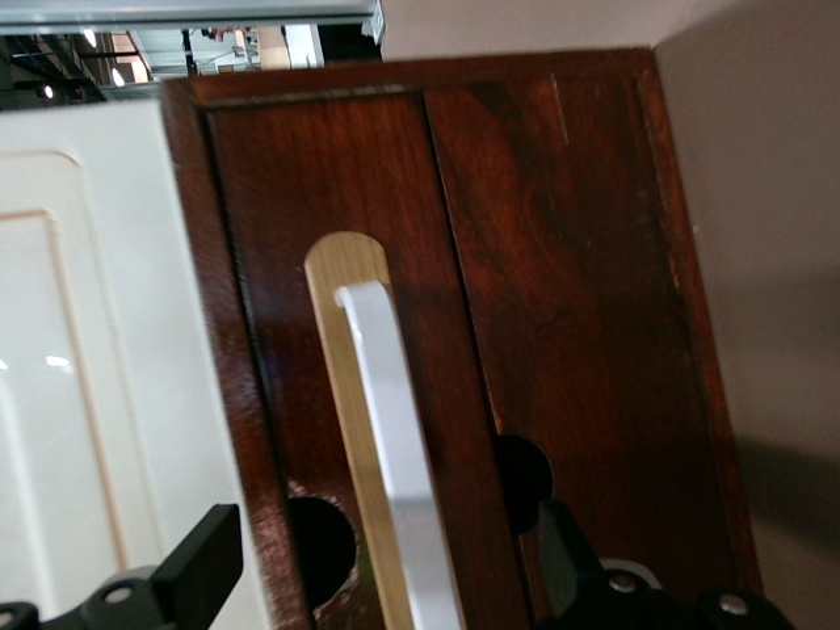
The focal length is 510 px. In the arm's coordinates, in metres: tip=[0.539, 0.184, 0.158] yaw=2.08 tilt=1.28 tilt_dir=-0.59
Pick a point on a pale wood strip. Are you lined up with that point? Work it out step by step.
Pale wood strip: at (345, 263)
Going straight down, the gripper lands at: (750, 377)
Error right in the image ≈ -0.056 m
Error up in the image ≈ 0.051 m
Image right, in the arm's axes = (cos(yaw), sin(yaw)) = (cos(2.08), sin(2.08)) = (-0.487, 0.873)
Image up, in the arm's axes = (-sin(yaw), cos(yaw)) = (-0.873, -0.487)
Move = error right × image right + error up × image up = -0.056 × (-0.487, 0.873) + 0.051 × (-0.873, -0.487) = (-0.017, -0.074) m
New position = tip + move = (0.539, 0.184) + (-0.017, -0.074) = (0.522, 0.110) m
Length of the move = √((-0.017)² + (-0.074)²) = 0.076 m
Lined up (within 0.02 m)? 0.076 ≥ 0.02, so no
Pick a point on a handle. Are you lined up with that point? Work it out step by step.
Handle: at (389, 394)
Going straight down, the gripper lands at: (750, 377)
Error right in the image ≈ -0.008 m
Error up in the image ≈ 0.031 m, ignoring height (the point only appears below the landing spot because of the viewpoint)
Image right, in the arm's axes = (cos(yaw), sin(yaw)) = (cos(2.08), sin(2.08)) = (-0.487, 0.873)
Image up, in the arm's axes = (-sin(yaw), cos(yaw)) = (-0.873, -0.487)
Move = error right × image right + error up × image up = -0.008 × (-0.487, 0.873) + 0.031 × (-0.873, -0.487) = (-0.023, -0.022) m
New position = tip + move = (0.539, 0.184) + (-0.023, -0.022) = (0.516, 0.162) m
Length of the move = √((-0.023)² + (-0.022)²) = 0.032 m
Lined up (within 0.02 m)? 0.032 ≥ 0.02, so no
